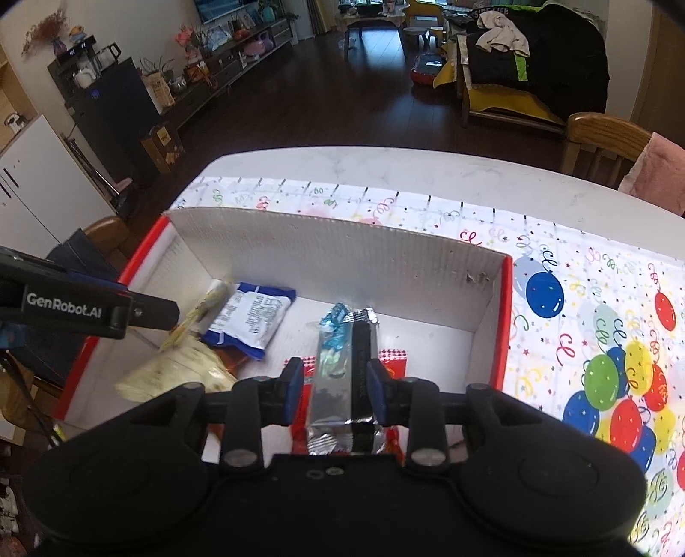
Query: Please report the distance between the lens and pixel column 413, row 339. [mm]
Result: I'd say 264 millimetres.
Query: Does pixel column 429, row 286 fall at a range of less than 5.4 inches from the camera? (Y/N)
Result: N
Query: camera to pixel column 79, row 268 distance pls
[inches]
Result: 16.8 inches.
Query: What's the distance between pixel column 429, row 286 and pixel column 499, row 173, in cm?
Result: Straight line: 24.5 centimetres.
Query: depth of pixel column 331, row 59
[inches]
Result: The camera is 104.1 inches from pixel column 331, row 59.
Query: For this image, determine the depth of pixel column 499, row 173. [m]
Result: Looks like 0.355 metres.
